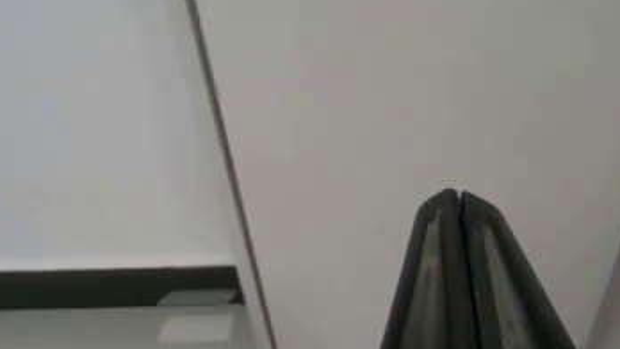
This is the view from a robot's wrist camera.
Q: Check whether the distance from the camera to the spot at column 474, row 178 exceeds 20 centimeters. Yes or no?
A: yes
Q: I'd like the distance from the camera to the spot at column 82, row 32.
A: about 68.2 centimeters
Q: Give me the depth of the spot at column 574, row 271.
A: about 40.7 centimeters
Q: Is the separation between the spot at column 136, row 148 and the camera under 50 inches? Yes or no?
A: yes
